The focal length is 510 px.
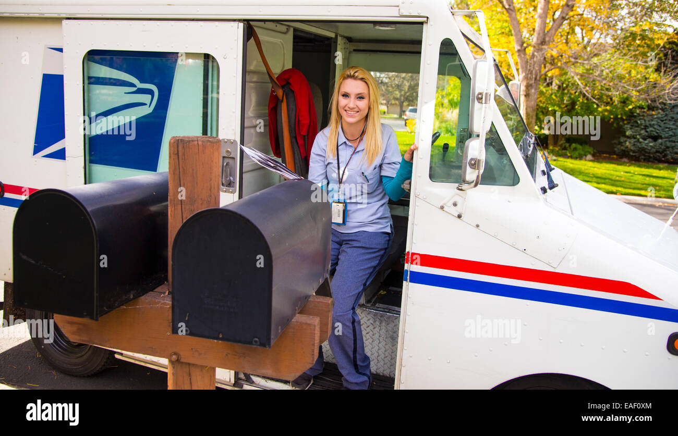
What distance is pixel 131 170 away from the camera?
3.30m

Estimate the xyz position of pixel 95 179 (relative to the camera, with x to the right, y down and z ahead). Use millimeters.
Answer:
(-1597, -250, 3373)

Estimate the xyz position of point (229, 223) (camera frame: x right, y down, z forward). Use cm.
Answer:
(-32, 2, 151)

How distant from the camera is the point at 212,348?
1766mm

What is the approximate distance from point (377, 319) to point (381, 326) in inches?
2.0

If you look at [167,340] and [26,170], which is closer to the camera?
[167,340]

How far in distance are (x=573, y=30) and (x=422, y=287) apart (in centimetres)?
1295

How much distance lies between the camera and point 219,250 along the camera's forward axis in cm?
153

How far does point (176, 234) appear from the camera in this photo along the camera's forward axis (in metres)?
1.54

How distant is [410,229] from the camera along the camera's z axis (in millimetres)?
2734

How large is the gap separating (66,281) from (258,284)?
2.17 feet

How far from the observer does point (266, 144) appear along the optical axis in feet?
12.6

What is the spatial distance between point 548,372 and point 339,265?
50.3 inches

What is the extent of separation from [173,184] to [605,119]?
21197 mm

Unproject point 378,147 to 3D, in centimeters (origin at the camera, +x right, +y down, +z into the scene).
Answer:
(24, -43, 315)

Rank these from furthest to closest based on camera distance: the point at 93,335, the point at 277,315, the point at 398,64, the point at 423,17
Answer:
the point at 398,64 > the point at 423,17 > the point at 93,335 > the point at 277,315

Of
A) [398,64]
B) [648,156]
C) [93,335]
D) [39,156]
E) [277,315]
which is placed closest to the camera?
[277,315]

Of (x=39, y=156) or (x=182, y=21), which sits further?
(x=39, y=156)

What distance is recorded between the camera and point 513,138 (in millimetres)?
2807

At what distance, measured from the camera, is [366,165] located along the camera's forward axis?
3.15 metres

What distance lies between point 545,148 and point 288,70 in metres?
18.4

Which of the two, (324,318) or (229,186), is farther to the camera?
(229,186)

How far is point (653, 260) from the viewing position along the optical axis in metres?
2.47
